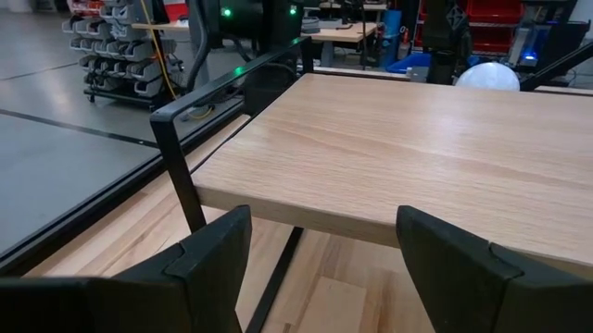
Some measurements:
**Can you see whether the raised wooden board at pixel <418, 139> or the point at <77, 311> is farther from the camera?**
the raised wooden board at pixel <418, 139>

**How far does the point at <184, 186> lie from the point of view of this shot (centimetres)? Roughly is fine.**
approx. 15 centimetres

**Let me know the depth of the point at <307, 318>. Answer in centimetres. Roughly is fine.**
approx. 24 centimetres

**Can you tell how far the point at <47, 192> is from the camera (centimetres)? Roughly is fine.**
approx. 176 centimetres

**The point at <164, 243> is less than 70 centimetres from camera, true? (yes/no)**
yes

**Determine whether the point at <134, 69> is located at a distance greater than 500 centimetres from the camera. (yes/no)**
no

